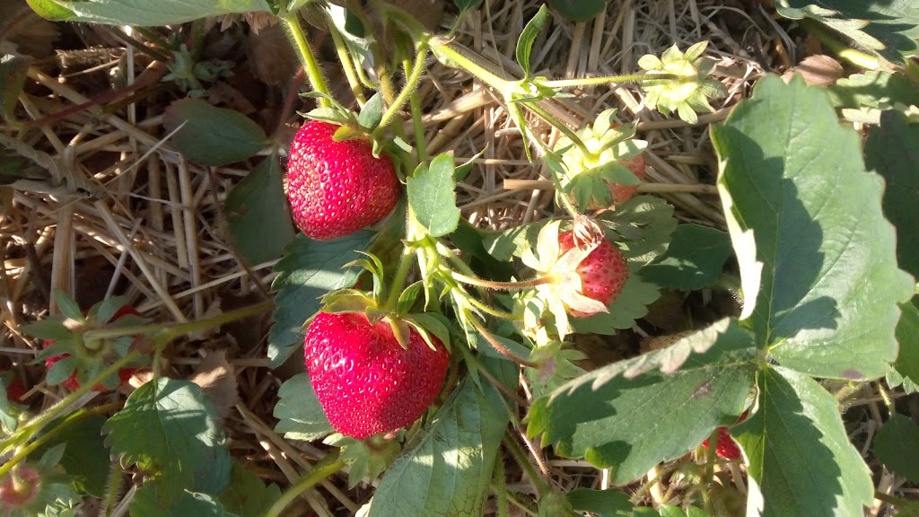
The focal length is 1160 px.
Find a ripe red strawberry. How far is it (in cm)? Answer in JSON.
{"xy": [371, 373], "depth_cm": 28.6}
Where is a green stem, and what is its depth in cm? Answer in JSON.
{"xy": [606, 79], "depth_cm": 27.8}
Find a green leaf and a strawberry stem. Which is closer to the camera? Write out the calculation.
Green leaf: at (810, 233), depth ≈ 26.3 cm
Strawberry stem: at (306, 56), depth ≈ 30.0 cm
Comparison: 26.3 < 30.0
Closer: green leaf
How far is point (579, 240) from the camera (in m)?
0.270
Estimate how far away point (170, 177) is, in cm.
37.1
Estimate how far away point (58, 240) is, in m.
0.366
